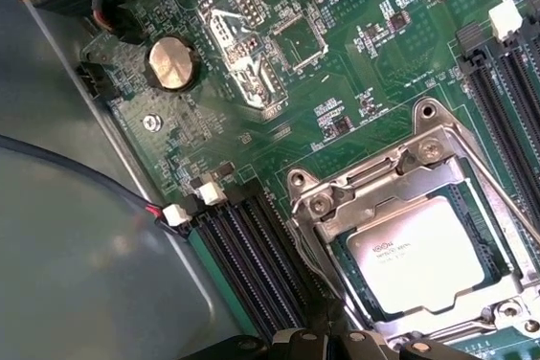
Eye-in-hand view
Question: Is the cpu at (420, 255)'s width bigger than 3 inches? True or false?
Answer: False.

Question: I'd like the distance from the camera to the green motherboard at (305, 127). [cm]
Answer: 15.1 centimeters, roughly.

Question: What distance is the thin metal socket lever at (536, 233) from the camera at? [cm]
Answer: Maybe 13.3 centimeters.

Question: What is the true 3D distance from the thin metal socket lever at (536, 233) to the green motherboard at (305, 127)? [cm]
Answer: About 9.3 centimeters.

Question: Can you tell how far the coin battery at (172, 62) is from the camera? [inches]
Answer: Approximately 6.0 inches.

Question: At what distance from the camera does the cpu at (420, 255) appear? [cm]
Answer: Maybe 14.5 centimeters.

